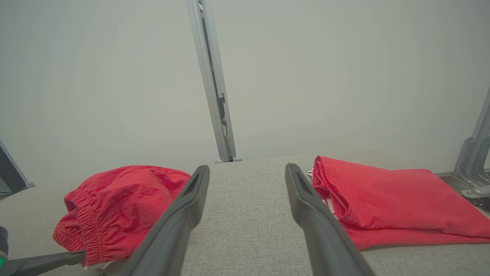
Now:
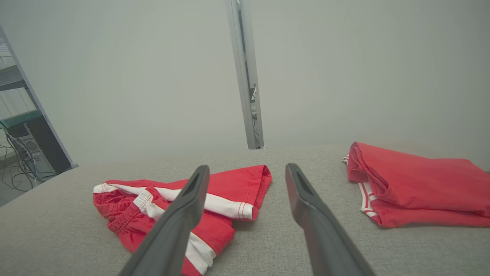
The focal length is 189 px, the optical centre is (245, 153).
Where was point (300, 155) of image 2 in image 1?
[267, 168]
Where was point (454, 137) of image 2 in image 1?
[416, 141]
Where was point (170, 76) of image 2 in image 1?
[132, 86]
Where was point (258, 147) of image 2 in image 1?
[231, 157]
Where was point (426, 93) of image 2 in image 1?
[388, 100]
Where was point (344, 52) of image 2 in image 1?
[309, 61]
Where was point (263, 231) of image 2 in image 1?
[219, 266]
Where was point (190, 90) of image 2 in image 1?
[154, 100]
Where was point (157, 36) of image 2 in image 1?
[115, 44]
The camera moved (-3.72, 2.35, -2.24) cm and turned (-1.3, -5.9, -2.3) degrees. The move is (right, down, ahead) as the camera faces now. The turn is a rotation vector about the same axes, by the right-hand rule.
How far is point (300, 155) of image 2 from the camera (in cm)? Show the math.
Match in image 1: (267, 168)
Lens distortion: small
Corrected for the turn = (267, 168) rotated by (1.3, 5.9, 2.3) degrees = (286, 165)
Disparity in x = 286 − 300 = -14 px
Pixels from centre = 286 − 245 = 41 px
Depth = (focal length × move right − pixels from centre × move ahead) / disparity = (189 × (-3.72) − 41 × (-2.24)) / (-14) = (-703.08 − (-91.84)) / (-14) = -611.24 / (-14) = 43.7 cm
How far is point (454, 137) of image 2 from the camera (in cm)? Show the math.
Match in image 1: (416, 141)
Lens distortion: too large to triangulate
Estimated depth ≈ 68.0 cm
